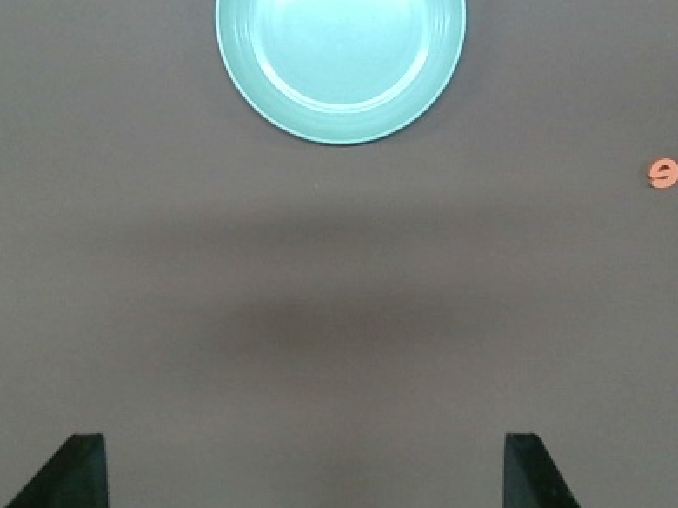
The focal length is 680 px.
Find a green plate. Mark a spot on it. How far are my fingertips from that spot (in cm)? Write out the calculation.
Where the fingertips would meet: pixel (307, 448), depth ≈ 16.4 cm
Green plate: pixel (341, 13), depth ≈ 54.4 cm
Forward = object depth - fingertip depth = 54.4 - 16.4 = 38.0 cm
Right of the fingertips ≈ 0.4 cm
Down from the fingertips ≈ -20.8 cm
Distance = √(forward² + right² + down²) = √(38.0² + 0.4² + (-20.8)²) = 43.3 cm
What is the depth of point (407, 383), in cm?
61.0
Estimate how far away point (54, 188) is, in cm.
57.2
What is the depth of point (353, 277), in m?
0.591
